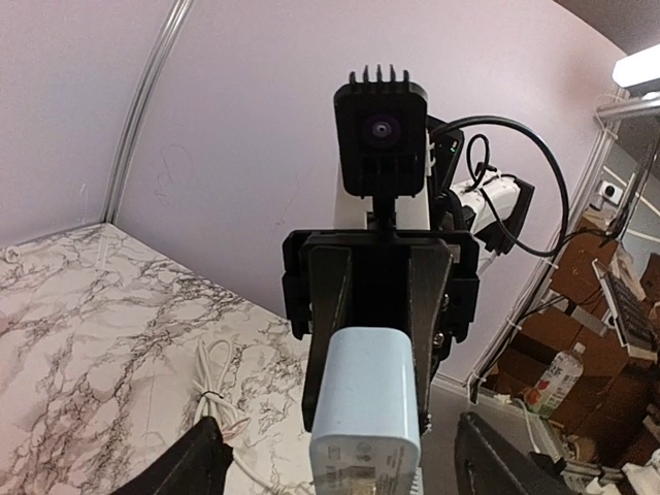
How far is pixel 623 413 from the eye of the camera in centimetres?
194.6

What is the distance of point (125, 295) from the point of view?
0.55m

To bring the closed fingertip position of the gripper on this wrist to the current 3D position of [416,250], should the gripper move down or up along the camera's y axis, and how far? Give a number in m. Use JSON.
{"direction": "up", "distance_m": 0.055}

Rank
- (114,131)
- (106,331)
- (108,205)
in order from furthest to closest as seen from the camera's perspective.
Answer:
(108,205) → (114,131) → (106,331)

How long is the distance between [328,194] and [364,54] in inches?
12.27

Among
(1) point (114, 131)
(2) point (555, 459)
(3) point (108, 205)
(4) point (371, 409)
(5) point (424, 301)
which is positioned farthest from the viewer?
(3) point (108, 205)

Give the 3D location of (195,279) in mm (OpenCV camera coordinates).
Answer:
(-310, 56, 722)

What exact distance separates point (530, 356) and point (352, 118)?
2.28m

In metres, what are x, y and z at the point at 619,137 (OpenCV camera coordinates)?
(0.641, -0.265, 0.580)

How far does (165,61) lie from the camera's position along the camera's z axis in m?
0.69

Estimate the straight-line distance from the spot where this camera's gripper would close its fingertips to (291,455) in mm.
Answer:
387

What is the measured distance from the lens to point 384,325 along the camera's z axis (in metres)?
0.18

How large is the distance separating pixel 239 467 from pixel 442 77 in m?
0.76

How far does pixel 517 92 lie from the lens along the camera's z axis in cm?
62.1

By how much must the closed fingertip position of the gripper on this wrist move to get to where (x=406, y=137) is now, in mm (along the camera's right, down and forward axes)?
(28, -101, 42)

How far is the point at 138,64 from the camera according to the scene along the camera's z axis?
0.65m

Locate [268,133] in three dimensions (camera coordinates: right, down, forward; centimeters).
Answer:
(-14.6, -25.9, 70.8)

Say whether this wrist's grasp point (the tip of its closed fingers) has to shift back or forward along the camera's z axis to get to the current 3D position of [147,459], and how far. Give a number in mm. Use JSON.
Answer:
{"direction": "forward", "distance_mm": 212}

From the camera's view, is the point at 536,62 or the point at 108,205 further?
the point at 108,205

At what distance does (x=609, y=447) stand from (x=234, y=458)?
128.20 inches

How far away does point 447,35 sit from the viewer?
0.61 m

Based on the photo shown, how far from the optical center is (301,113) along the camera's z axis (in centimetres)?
69.1

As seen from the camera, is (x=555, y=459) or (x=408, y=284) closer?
(x=408, y=284)

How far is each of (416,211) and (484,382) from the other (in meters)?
0.77

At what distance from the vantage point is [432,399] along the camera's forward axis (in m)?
0.67

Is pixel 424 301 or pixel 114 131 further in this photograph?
pixel 114 131

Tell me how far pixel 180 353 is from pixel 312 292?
449mm
